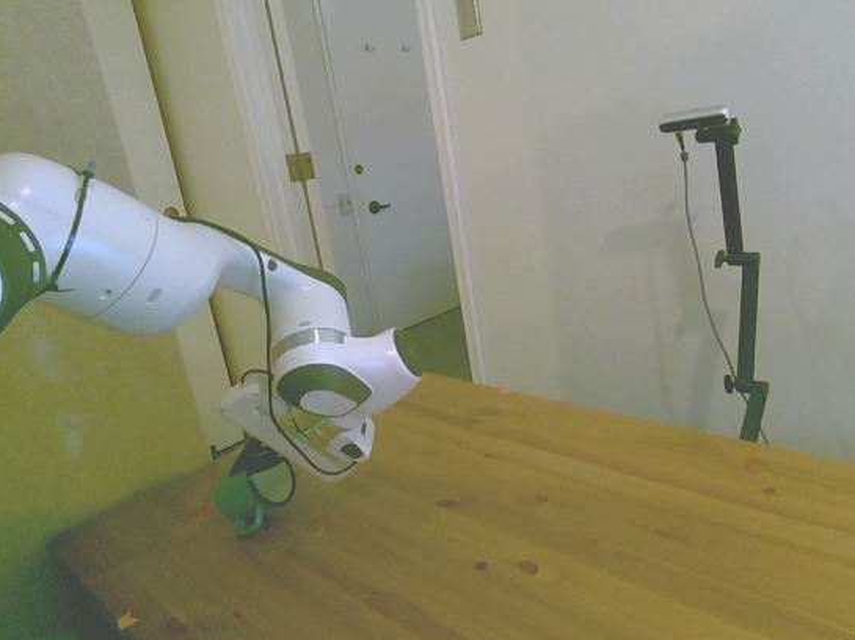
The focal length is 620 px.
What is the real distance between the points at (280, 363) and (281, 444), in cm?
19.7
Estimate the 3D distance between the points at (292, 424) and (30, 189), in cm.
44.8
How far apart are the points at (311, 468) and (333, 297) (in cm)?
27.0
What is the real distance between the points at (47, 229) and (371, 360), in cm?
35.3
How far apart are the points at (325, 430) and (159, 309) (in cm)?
31.8
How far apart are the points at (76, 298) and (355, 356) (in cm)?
29.2
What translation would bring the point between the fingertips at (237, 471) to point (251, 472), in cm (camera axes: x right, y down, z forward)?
2.5, -0.1, -1.3
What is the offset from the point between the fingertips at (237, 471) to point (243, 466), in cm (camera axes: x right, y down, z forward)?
1.8, -1.2, -2.1
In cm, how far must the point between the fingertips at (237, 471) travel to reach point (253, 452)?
6.3
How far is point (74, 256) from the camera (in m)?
0.462
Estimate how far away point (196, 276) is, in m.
0.545
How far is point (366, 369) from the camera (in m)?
0.725
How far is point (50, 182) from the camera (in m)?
0.451
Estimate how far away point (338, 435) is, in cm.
80.3
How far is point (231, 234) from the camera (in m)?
0.657
